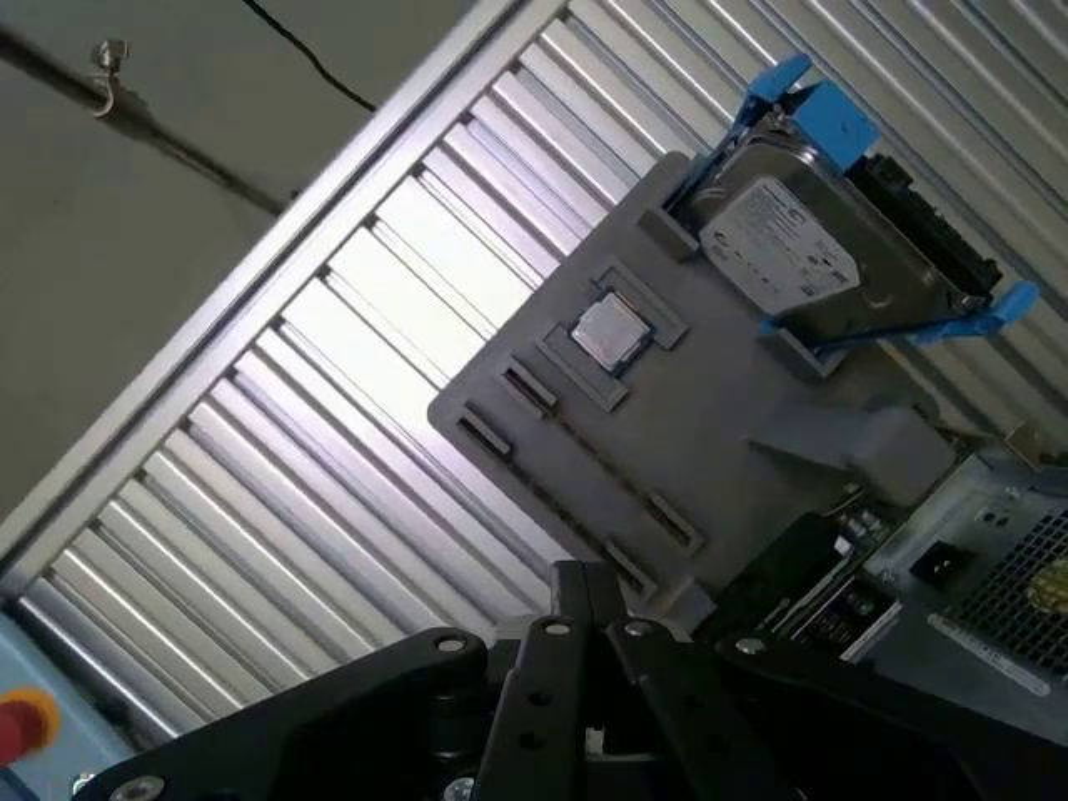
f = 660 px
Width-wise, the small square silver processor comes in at 35 millimeters.
